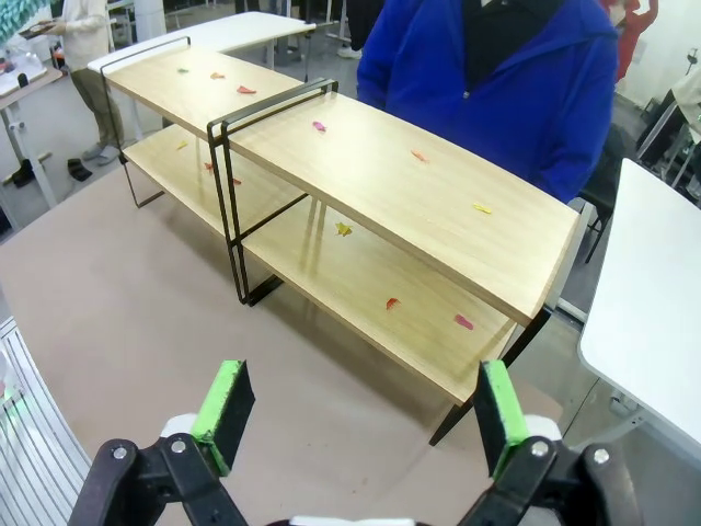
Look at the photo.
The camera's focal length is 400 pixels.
What is the distance between the camera and point [216, 227] (cm)?
Answer: 59.9 cm.
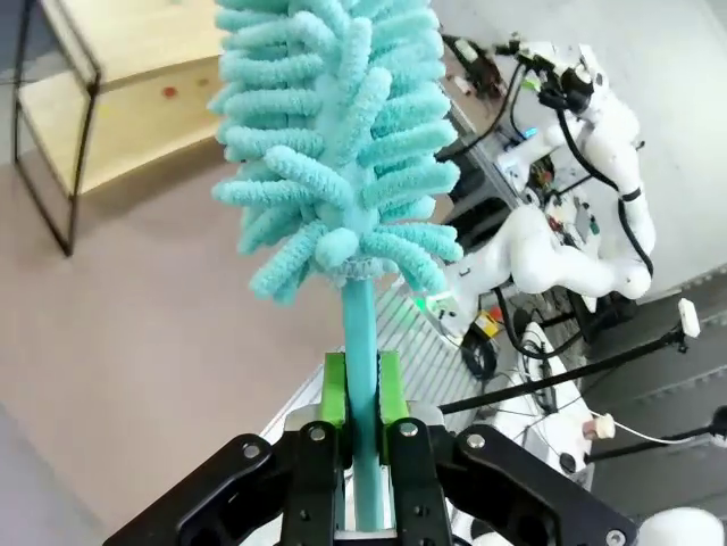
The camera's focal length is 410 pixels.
What is the distance between the camera and point [507, 184] (cm)?
Answer: 200.6 cm.
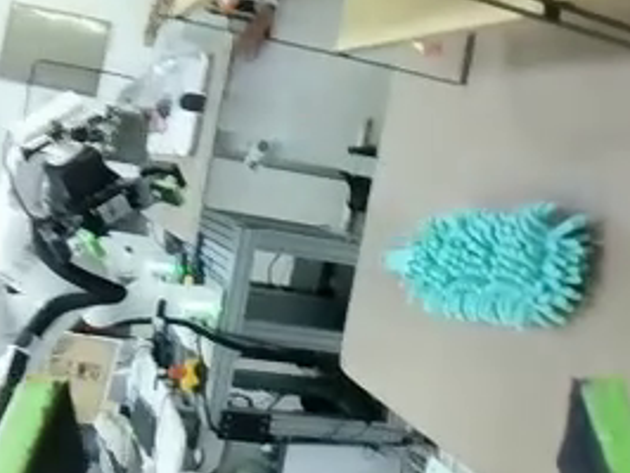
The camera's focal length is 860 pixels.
What is the distance between the camera and the duster at pixel [493, 263] (cm)?
Answer: 75.0 cm.
